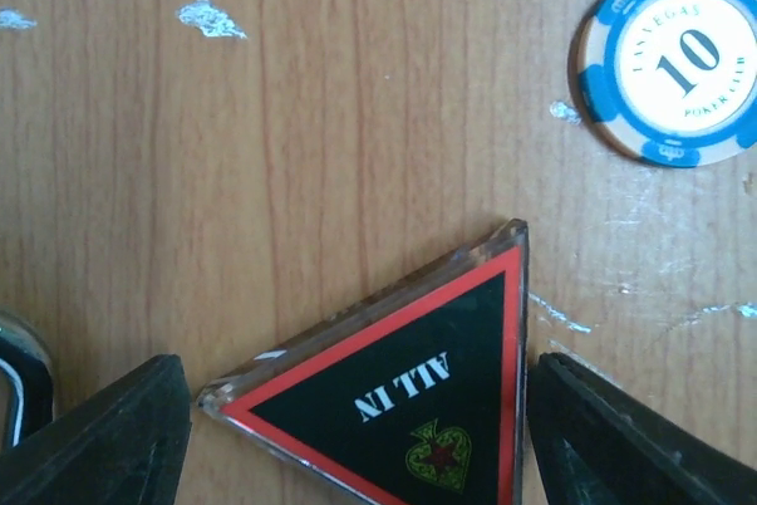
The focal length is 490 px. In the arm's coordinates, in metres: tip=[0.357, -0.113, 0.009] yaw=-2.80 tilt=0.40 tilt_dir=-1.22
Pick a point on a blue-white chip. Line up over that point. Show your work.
Blue-white chip: pixel (669, 42)
Where the gripper would land: (358, 386)
Offset right in the image: about 0.058 m
Offset up in the image: about 0.065 m
Image right, in the arm's axes = (cos(yaw), sin(yaw)) = (cos(-2.80), sin(-2.80)) = (-0.942, -0.335)
Image up, in the arm's axes = (-sin(yaw), cos(yaw)) = (0.335, -0.942)
Move = offset right * image right + offset up * image up = 0.058 * (-0.942, -0.335) + 0.065 * (0.335, -0.942) = (-0.033, -0.081) m
Target = tip + move = (0.357, -0.113) + (-0.033, -0.081) = (0.324, -0.194) m
Length of the move = sqrt((-0.033)^2 + (-0.081)^2) = 0.087 m
Already lined up (within 0.02 m)? 0.087 >= 0.02, so no
